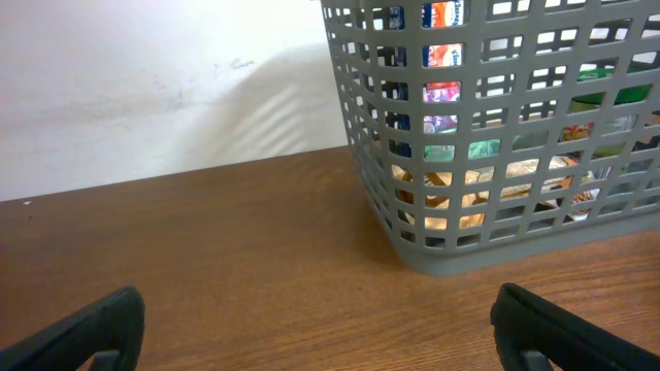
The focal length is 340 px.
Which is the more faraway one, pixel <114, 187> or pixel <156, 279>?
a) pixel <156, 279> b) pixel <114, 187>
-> b) pixel <114, 187>
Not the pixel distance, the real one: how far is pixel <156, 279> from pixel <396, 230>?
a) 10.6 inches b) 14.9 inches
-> a) 10.6 inches
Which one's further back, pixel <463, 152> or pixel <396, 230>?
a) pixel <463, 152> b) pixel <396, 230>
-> b) pixel <396, 230>
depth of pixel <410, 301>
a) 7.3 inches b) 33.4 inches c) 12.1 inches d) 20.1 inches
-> c) 12.1 inches
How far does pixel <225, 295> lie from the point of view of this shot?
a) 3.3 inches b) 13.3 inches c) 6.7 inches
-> b) 13.3 inches
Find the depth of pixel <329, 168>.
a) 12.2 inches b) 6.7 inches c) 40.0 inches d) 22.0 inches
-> d) 22.0 inches
